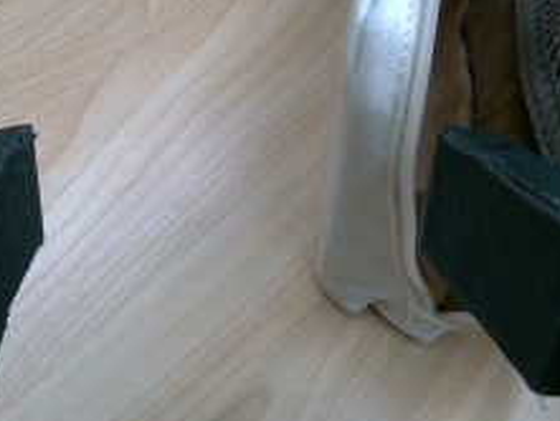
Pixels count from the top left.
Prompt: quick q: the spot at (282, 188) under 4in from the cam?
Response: No.

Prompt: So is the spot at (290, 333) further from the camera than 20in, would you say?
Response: No.

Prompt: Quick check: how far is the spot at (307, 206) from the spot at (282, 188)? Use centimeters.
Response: 1.1

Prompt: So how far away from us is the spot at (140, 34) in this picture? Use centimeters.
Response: 23.8

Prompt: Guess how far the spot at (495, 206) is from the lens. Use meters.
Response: 0.094

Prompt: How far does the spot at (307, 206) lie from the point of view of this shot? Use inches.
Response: 7.9

